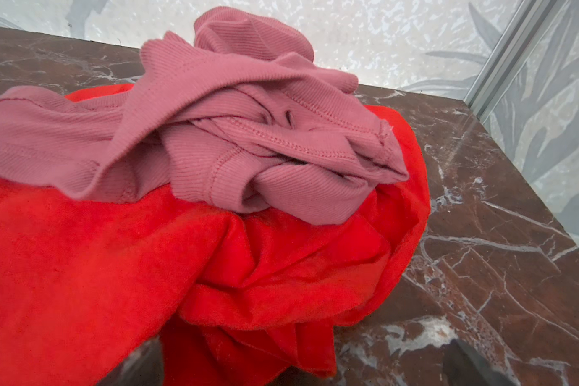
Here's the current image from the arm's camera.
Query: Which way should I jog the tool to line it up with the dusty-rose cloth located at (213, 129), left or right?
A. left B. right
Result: A.
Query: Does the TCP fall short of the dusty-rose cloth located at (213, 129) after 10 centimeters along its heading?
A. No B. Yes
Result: A.
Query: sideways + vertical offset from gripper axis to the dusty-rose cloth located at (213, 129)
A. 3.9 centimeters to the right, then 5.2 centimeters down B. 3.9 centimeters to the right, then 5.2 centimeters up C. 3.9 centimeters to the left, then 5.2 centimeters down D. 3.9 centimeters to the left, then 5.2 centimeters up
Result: D.
